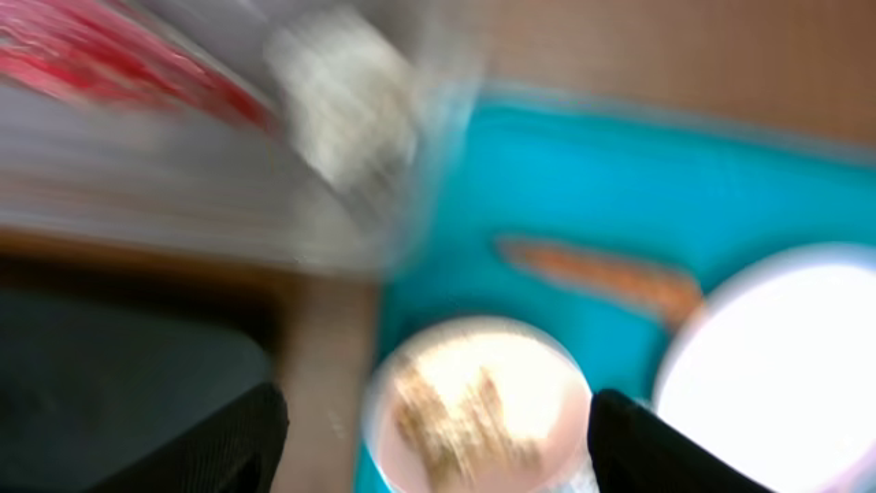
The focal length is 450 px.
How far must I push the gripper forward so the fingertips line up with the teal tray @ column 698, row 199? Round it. 0.17 m
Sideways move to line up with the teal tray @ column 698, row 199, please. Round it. 0.15 m right
